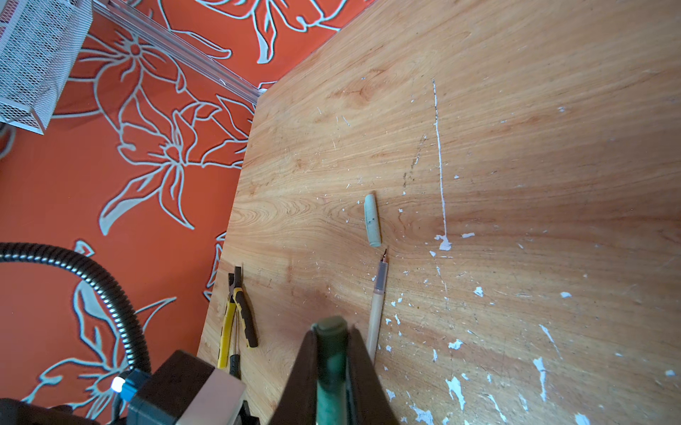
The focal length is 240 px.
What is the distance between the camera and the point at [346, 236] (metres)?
Around 0.31 metres.

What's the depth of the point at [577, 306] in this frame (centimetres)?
Estimated at 15 centimetres.

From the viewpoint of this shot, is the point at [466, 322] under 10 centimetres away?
No

